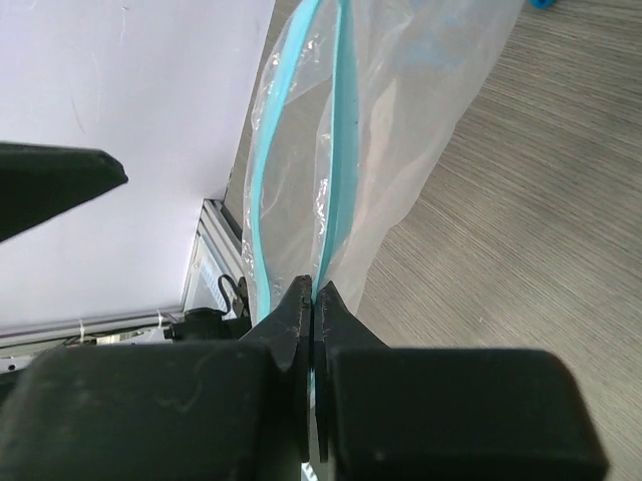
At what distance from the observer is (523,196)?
0.915 feet

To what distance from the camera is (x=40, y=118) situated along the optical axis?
1.770 feet

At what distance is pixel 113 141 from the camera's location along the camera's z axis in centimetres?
60.7

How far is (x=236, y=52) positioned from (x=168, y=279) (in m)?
0.475

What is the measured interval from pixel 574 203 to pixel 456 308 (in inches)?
4.72

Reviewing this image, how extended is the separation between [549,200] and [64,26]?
0.585 m

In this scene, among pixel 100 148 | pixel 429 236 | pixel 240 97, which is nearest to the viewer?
pixel 429 236

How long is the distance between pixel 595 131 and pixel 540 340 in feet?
0.467

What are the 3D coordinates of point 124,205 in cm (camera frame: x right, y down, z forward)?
(-34.5, -6.0, 68.1)

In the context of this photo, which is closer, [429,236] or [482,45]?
[482,45]

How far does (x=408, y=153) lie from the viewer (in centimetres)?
33.1

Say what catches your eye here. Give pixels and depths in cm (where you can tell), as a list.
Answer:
- zipper [339, 150]
- zip-top bag [421, 120]: 31.5 cm

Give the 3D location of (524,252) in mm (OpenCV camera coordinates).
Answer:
(144, 9, 280)

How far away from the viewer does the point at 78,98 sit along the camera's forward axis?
0.548 metres

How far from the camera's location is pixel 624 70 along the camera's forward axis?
0.753ft

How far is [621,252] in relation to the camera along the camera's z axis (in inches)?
9.21

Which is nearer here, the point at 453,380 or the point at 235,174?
the point at 453,380

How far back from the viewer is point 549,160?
264 millimetres
